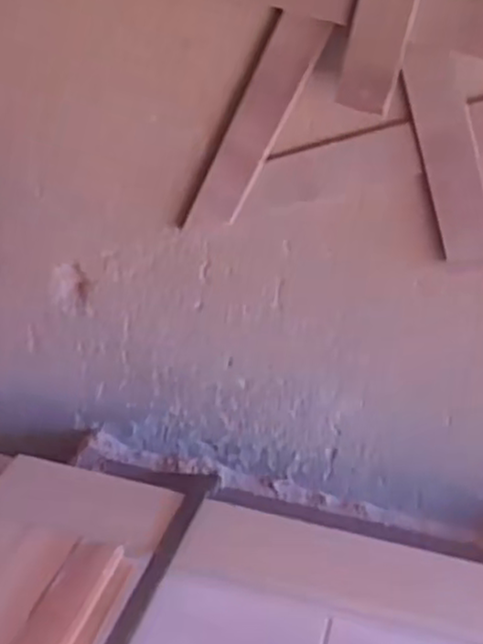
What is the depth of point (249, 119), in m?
0.91
